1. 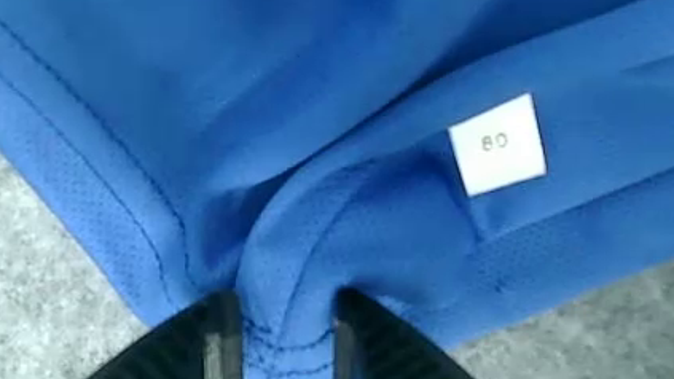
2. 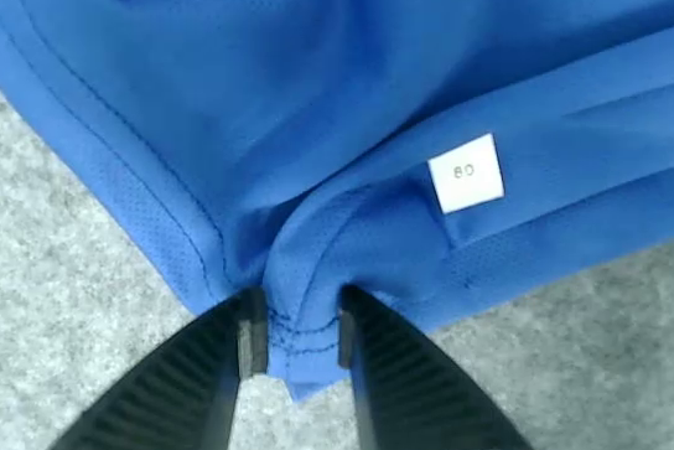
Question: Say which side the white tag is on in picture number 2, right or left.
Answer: right

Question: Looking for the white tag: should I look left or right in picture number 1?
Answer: right

